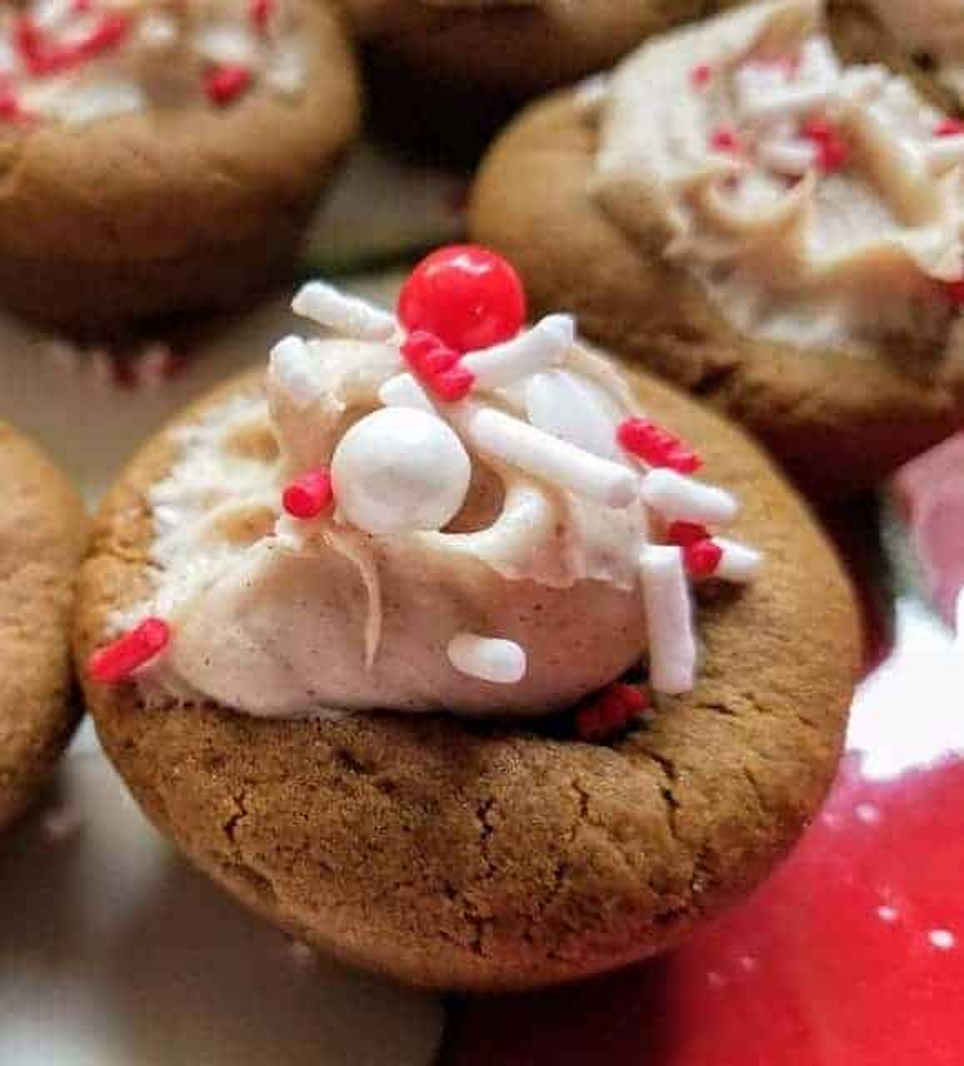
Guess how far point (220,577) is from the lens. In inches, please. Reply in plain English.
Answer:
5.1 in or so.
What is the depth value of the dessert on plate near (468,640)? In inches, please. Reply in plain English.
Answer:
Close to 4.8 in.
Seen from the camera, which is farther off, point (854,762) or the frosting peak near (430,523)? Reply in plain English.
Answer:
Point (854,762) is more distant.
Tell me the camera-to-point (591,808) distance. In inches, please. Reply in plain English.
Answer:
That's 4.9 in.
